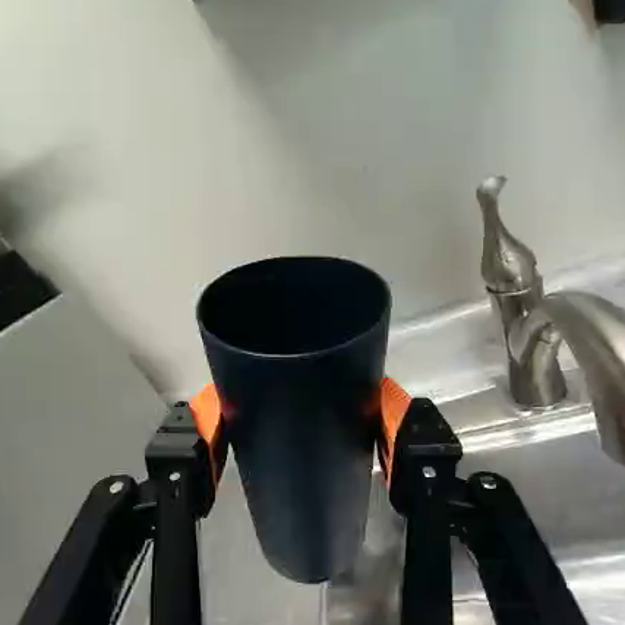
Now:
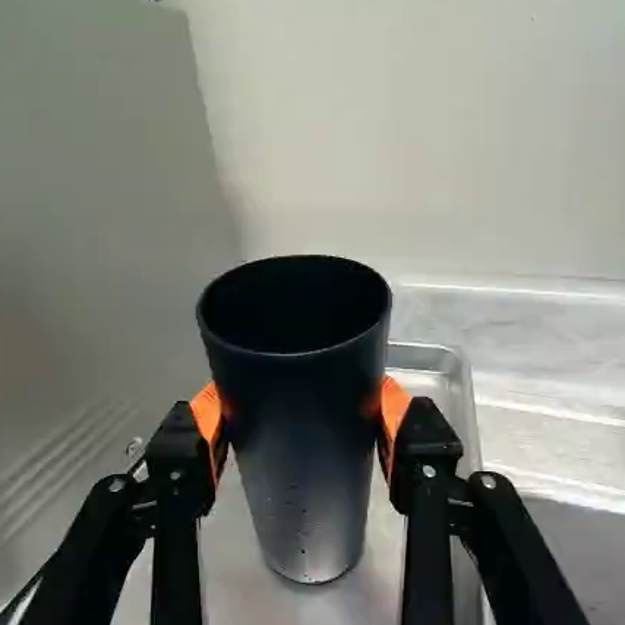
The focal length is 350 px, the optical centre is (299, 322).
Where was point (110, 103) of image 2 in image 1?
[53, 370]
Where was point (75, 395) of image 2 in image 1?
hidden
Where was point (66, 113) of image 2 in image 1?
[34, 393]
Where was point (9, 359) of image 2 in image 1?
[51, 531]
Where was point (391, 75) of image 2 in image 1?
[207, 266]
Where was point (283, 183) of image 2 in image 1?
[175, 336]
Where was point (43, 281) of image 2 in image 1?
[53, 483]
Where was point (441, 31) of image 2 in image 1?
[221, 241]
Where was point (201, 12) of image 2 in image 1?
[82, 264]
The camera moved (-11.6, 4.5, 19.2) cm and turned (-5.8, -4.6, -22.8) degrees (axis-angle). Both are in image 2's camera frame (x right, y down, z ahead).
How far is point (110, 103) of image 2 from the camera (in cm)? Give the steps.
Match in image 1: (53, 370)
Lens distortion: small
With the camera's turn undone = (53, 370) rotated by (5.8, 4.6, 22.8) degrees = (99, 245)
Shift in y = 245 - 103 = 142 px
Pixels from centre = 245 - 322 = -77 px
Depth = (focal length * move down - pixels from centre * move ahead) / shift = (350 * 4.5 - (-77) * 19.2) / 142 = (1575 - (-1478.4)) / 142 = 3053.4 / 142 = 21.5 cm
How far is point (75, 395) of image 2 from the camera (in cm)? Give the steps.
Match in image 1: hidden, so can't triangulate
Estimated depth ~ 21.3 cm
